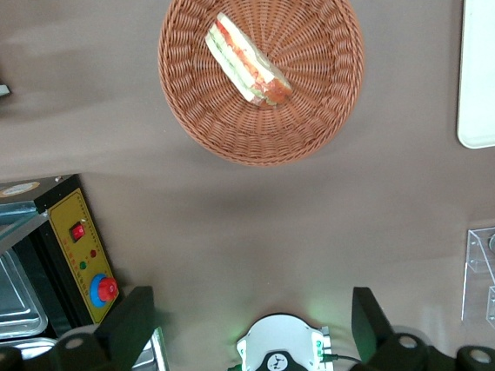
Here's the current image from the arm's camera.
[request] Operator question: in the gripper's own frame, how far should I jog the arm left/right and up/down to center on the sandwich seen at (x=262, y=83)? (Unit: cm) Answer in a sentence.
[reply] In gripper coordinates, pointing the fingers straight at the sandwich seen at (x=262, y=83) calls for a shift of 0.9 centimetres to the left and 13.3 centimetres up.
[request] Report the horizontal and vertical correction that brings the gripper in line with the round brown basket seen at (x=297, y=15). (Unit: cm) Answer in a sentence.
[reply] The offset is 3.8 centimetres to the right and 24.3 centimetres up.
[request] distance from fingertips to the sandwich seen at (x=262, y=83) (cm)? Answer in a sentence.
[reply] I'd put it at 31.3 centimetres.
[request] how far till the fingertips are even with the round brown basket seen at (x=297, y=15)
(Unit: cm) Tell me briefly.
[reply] Close to 37.6 centimetres.
